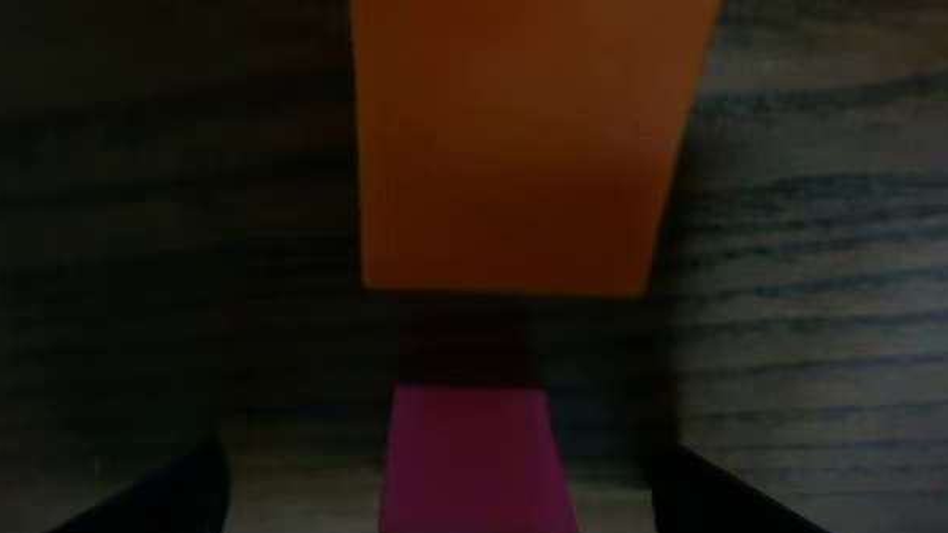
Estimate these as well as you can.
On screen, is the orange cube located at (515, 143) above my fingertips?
yes

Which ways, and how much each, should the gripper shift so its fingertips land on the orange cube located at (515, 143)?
right: 7 mm, up: 68 mm, back: 30 mm

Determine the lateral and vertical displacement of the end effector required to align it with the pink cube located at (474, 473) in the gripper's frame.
right: 6 mm, up: 22 mm

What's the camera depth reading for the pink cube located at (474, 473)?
69 mm

